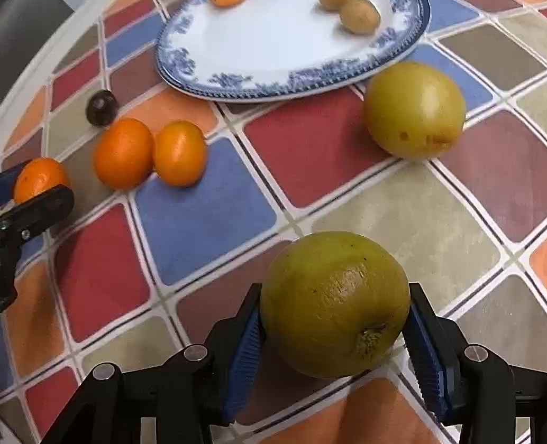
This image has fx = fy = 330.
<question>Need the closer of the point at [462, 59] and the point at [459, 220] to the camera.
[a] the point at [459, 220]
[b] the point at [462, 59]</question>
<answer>a</answer>
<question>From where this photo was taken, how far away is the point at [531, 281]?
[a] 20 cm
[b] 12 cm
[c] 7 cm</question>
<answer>b</answer>
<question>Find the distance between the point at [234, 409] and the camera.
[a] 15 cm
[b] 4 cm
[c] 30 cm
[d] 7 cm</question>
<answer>d</answer>
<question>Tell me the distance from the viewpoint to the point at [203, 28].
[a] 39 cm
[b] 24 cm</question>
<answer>b</answer>
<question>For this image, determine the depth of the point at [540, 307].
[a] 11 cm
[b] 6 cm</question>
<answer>a</answer>
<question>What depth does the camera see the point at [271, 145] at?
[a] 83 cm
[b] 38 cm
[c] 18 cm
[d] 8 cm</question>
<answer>c</answer>
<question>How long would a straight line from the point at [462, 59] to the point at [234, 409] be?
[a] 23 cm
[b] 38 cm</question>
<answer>a</answer>
